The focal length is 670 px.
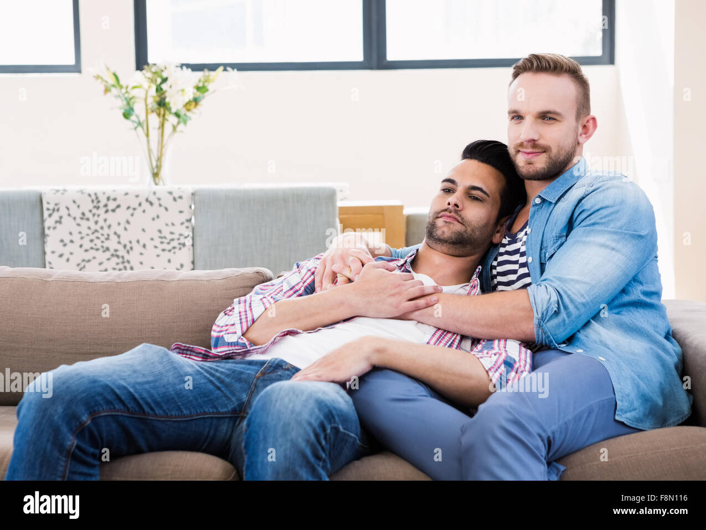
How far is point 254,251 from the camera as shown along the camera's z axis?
2781mm

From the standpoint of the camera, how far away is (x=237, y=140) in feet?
14.8

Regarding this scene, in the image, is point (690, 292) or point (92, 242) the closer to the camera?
point (92, 242)

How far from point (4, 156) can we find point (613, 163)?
4.05 metres

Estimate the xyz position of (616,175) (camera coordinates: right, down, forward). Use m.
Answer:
(0.63, -0.21, 1.61)

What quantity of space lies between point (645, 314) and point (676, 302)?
428mm

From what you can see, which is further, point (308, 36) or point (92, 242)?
point (308, 36)

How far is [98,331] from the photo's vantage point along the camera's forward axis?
1.68 metres

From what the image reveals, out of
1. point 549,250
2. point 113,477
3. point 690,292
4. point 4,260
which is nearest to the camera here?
point 113,477

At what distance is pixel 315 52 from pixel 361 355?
145 inches

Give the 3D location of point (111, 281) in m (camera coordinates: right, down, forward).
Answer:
(-0.63, 0.04, 1.76)

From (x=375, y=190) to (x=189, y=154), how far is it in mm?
1271

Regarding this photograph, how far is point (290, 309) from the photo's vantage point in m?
1.53

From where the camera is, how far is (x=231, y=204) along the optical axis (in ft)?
9.02

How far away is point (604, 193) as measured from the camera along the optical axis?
1525mm

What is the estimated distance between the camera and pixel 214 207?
109 inches

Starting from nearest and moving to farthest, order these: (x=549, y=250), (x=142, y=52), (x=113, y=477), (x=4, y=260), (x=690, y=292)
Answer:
(x=113, y=477) → (x=549, y=250) → (x=4, y=260) → (x=690, y=292) → (x=142, y=52)

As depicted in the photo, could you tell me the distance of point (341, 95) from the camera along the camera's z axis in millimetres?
4493

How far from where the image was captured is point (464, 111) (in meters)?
4.48

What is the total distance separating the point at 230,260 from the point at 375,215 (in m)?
0.64

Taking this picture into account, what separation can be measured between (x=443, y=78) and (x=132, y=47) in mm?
2073

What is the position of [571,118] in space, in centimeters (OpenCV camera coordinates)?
(55, -37, 169)

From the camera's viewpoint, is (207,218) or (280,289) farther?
(207,218)
